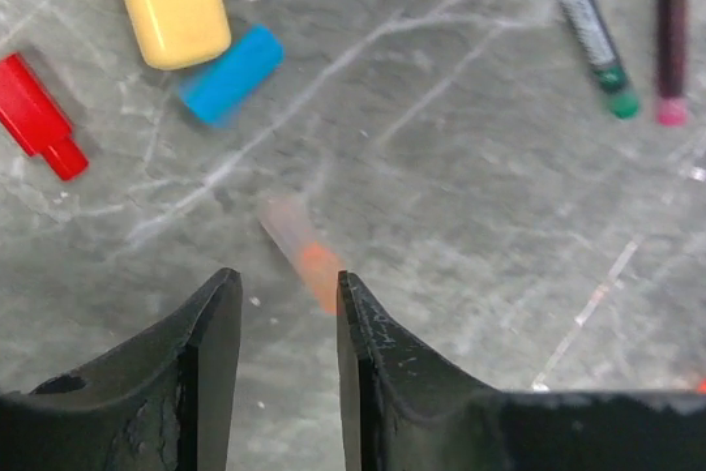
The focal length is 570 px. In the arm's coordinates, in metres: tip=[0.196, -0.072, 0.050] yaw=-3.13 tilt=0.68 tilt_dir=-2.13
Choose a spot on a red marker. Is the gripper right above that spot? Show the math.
Red marker: pixel (8, 88)
Where the gripper would land: (245, 230)
Gap right in the image ≈ -0.061 m
Gap up in the image ≈ 0.050 m
Image right, in the arm's axes = (cos(yaw), sin(yaw)) = (cos(-3.13), sin(-3.13)) = (-1.000, -0.012)
Image up, in the arm's axes = (-sin(yaw), cos(yaw)) = (0.012, -1.000)
Move = gap right × image right + gap up × image up = -0.061 × (-1.000, -0.012) + 0.050 × (0.012, -1.000) = (0.062, -0.049) m
New position = tip + move = (0.196, -0.072) + (0.062, -0.049) = (0.258, -0.121) m
Length of the move = √(0.062² + (-0.049)²) = 0.079 m
Lined up (within 0.02 m)? 0.079 ≥ 0.02, so no
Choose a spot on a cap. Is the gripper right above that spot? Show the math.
Cap: pixel (215, 88)
Where the gripper would land: (245, 230)
Gap right in the image ≈ -0.010 m
Gap up in the image ≈ 0.048 m
Image right, in the arm's axes = (cos(yaw), sin(yaw)) = (cos(-3.13), sin(-3.13)) = (-1.000, -0.012)
Image up, in the arm's axes = (-sin(yaw), cos(yaw)) = (0.012, -1.000)
Move = gap right × image right + gap up × image up = -0.010 × (-1.000, -0.012) + 0.048 × (0.012, -1.000) = (0.011, -0.048) m
New position = tip + move = (0.196, -0.072) + (0.011, -0.048) = (0.207, -0.120) m
Length of the move = √(0.011² + (-0.048)²) = 0.049 m
Lined up (within 0.02 m)? 0.049 ≥ 0.02, so no
